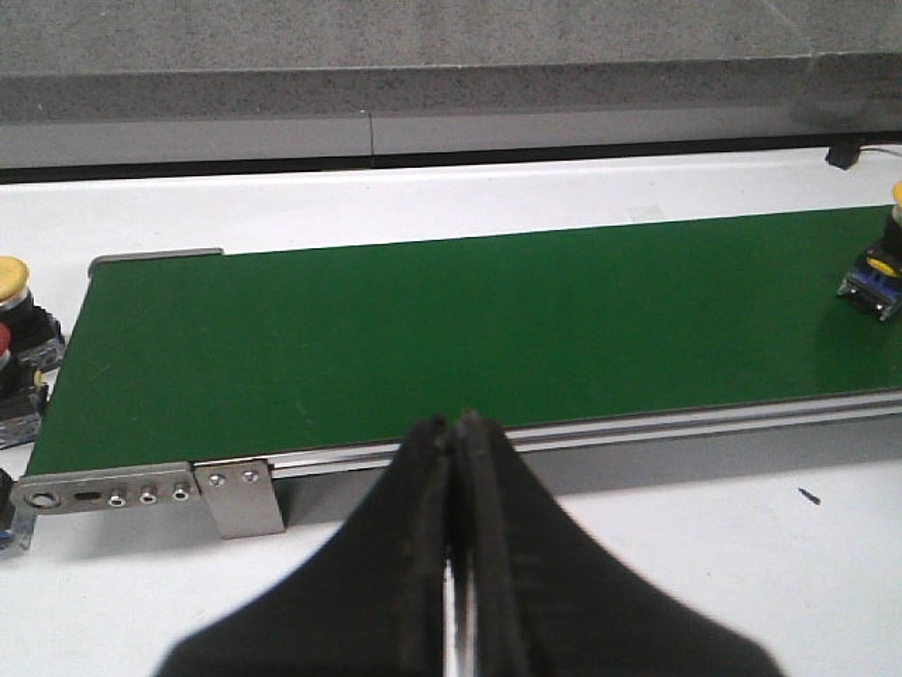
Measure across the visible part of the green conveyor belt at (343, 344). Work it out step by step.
Physical size ≈ 43.5 cm
Edge pixels: (62, 369), (844, 301)
Size in the image = √((844 − 62)² + (369 − 301)²) = 785 px
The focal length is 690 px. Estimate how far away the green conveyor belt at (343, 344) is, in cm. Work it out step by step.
Depth = focal length × physical size ÷ size in the image = 690 × 43.5 ÷ 785 = 38.2 cm
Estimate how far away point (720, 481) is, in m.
0.400
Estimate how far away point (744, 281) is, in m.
0.418
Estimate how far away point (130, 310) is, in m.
0.391
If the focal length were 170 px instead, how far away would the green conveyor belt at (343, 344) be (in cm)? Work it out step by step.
Depth = focal length × physical size ÷ size in the image = 170 × 43.5 ÷ 785 = 9.4 cm
